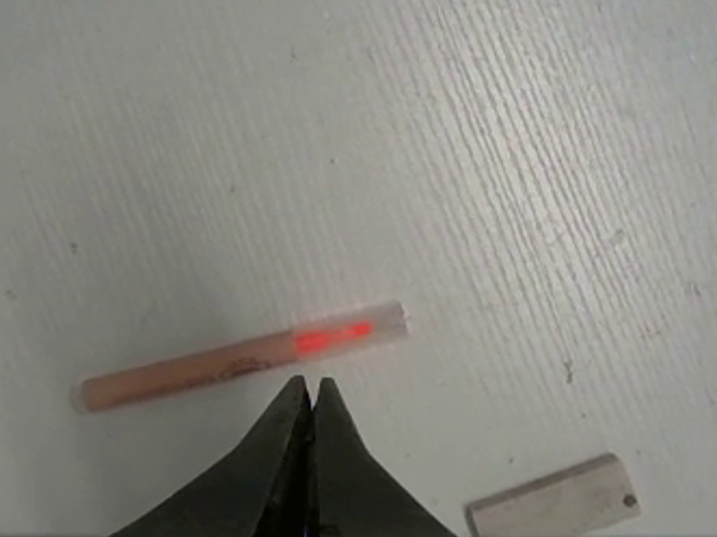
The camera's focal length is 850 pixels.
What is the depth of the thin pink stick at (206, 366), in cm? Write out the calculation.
Real size ≈ 11.8 cm
Endpoints: (77, 399), (405, 316)
Apparent size = sqrt((405 - 77)^2 + (399 - 316)^2) = 338 px
Distance = focal length * real size / apparent size = 850 * 11.8 / 338 = 29.7 cm
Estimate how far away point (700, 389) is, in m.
0.291
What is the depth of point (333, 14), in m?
0.288
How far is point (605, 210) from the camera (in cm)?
28.8
